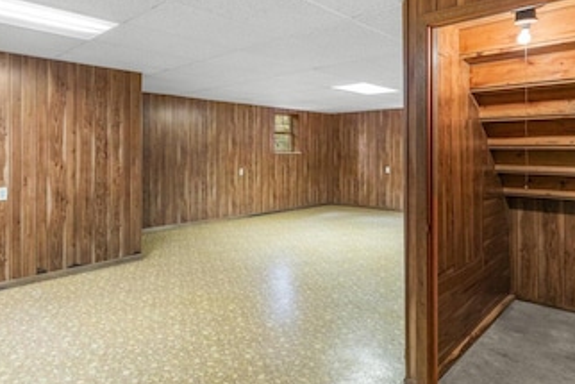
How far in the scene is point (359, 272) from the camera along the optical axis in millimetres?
4578

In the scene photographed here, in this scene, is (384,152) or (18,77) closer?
(18,77)

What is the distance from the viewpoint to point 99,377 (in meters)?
2.30

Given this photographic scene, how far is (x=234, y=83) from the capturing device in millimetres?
5406

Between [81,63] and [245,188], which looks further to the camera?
[245,188]

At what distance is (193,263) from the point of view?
466 cm

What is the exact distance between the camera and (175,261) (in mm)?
4691

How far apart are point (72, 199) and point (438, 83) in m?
3.44

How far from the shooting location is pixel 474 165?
328 cm

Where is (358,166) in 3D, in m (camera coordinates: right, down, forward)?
(1.38, -0.58, 9.39)

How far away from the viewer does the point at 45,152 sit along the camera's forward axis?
378 cm

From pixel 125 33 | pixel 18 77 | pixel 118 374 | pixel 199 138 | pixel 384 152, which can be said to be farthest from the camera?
pixel 384 152

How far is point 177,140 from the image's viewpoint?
263 inches

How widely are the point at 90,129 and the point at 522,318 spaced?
13.5 ft

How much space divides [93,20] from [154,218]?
418 centimetres

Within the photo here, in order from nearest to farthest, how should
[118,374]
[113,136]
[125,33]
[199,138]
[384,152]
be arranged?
[118,374] → [125,33] → [113,136] → [199,138] → [384,152]

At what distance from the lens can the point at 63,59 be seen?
3.75 m

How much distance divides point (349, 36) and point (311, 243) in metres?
3.15

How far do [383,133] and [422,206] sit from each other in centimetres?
687

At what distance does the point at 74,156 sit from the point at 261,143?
4.49 m

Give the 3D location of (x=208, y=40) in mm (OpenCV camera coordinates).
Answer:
(-643, -1204, 3238)

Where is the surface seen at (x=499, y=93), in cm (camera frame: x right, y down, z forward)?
(145, -71, 325)

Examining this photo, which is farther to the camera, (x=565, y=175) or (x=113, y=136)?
(x=113, y=136)
